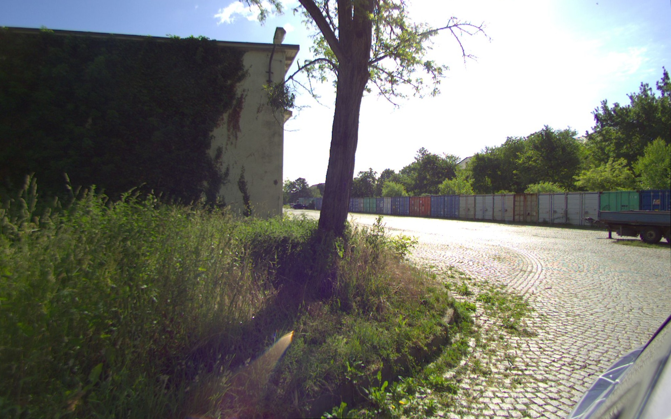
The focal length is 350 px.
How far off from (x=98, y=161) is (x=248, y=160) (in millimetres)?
3555

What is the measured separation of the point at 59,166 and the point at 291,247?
6224mm

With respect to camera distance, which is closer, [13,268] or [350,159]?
[13,268]

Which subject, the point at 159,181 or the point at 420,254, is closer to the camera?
the point at 159,181

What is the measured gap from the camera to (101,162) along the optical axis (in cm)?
843

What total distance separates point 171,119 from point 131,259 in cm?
627

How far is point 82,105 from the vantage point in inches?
326

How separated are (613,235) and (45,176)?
923 inches

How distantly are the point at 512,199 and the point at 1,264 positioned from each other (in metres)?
35.0

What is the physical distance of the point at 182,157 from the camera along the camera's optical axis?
9.05 meters

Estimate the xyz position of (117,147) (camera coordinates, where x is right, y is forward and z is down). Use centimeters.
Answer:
(-515, 839, -134)

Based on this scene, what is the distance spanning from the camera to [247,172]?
9749 millimetres

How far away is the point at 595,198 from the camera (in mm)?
25048

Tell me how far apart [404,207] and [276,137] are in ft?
134

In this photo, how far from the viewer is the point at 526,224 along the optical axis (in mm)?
27829

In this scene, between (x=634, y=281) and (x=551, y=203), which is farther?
(x=551, y=203)

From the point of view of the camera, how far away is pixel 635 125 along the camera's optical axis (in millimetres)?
38136

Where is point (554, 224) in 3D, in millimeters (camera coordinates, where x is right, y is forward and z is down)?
(17438, 27077, 1428)

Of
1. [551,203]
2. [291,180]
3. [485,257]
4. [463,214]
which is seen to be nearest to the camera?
[485,257]

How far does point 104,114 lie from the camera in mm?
8468

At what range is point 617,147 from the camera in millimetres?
39824

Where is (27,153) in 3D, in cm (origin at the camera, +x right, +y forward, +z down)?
(-690, 788, -114)

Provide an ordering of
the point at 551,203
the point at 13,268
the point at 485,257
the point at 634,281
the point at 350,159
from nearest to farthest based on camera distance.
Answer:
the point at 13,268, the point at 350,159, the point at 634,281, the point at 485,257, the point at 551,203
